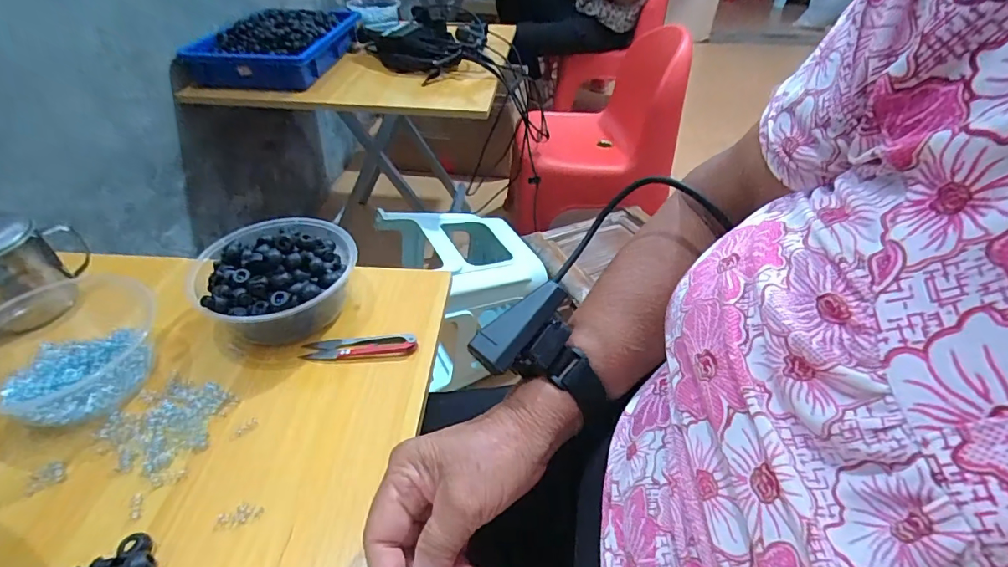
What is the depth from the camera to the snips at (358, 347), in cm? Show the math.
Edge pixels: (301, 354), (417, 346)
Real size parallel to the image plane ~ 10.4 cm
Size in the image = sqrt((417 - 301)**2 + (354 - 346)**2) = 116 px
Focal length ~ 480 px
Depth = focal length * real size / size in the image = 480 * 10.4 / 116 = 43.0 cm
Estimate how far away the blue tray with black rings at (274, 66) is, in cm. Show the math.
Edge pixels: (176, 61), (356, 27)
Real size parallel to the image plane ~ 36.9 cm
Size in the image = sqrt((356 - 176)**2 + (61 - 27)**2) = 183 px
Depth = focal length * real size / size in the image = 480 * 36.9 / 183 = 96.8 cm
